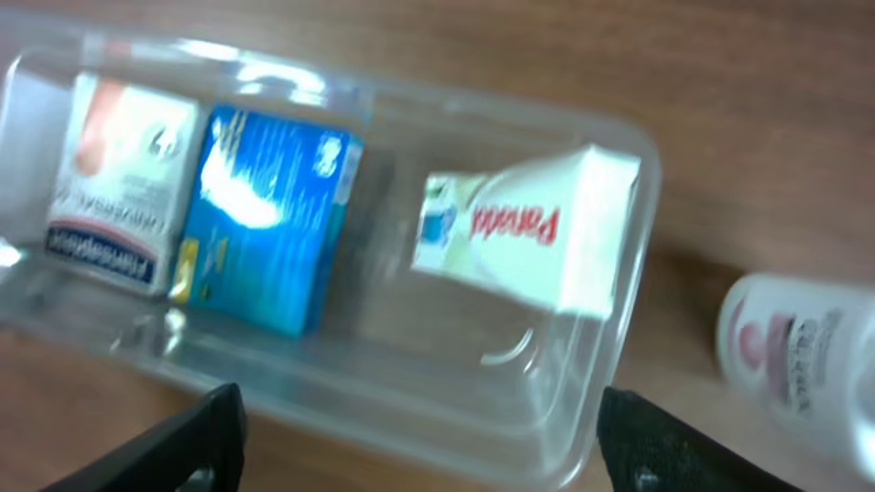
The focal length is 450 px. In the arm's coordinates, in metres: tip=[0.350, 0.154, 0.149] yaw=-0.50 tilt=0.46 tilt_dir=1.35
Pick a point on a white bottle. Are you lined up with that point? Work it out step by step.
White bottle: at (795, 323)
Going straight down, the gripper lands at: (472, 309)
Gap right in the image ~ 0.126 m
Gap up in the image ~ 0.007 m, ignoring height (the point only appears below the landing spot because of the viewpoint)
Image right, in the arm's axes = (cos(yaw), sin(yaw)) = (cos(-0.50), sin(-0.50)) = (0.878, -0.479)
Image up, in the arm's axes = (-sin(yaw), cos(yaw)) = (0.479, 0.878)
Move = gap right * image right + gap up * image up = 0.126 * (0.878, -0.479) + 0.007 * (0.479, 0.878) = (0.114, -0.054) m
Goal = tip + move = (0.350, 0.154) + (0.114, -0.054) = (0.464, 0.100) m
Distance to move = sqrt(0.114**2 + (-0.054)**2) = 0.126 m
Lined up (within 0.02 m)? 0.126 >= 0.02, so no
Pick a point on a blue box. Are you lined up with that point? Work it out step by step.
Blue box: at (278, 166)
Going straight down, the gripper lands at: (472, 309)
Gap right in the image ~ -0.099 m
Gap up in the image ~ 0.078 m
Image right, in the arm's axes = (cos(yaw), sin(yaw)) = (cos(-0.50), sin(-0.50)) = (0.878, -0.479)
Image up, in the arm's axes = (-sin(yaw), cos(yaw)) = (0.479, 0.878)
Move = gap right * image right + gap up * image up = -0.099 * (0.878, -0.479) + 0.078 * (0.479, 0.878) = (-0.050, 0.116) m
Goal = tip + move = (0.350, 0.154) + (-0.050, 0.116) = (0.300, 0.270) m
Distance to move = sqrt((-0.050)**2 + 0.116**2) = 0.126 m
Lined up (within 0.02 m)? 0.126 >= 0.02, so no
